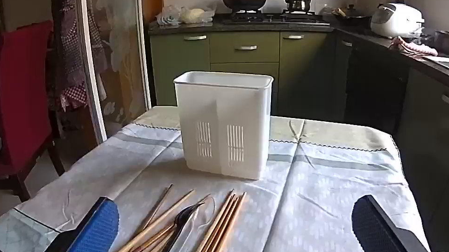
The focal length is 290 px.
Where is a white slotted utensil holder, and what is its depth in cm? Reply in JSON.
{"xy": [224, 122], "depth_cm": 42.4}
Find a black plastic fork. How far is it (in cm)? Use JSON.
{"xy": [170, 244], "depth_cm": 33.2}
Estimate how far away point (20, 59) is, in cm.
89.1
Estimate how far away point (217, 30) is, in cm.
181.5
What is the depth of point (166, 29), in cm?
179.9
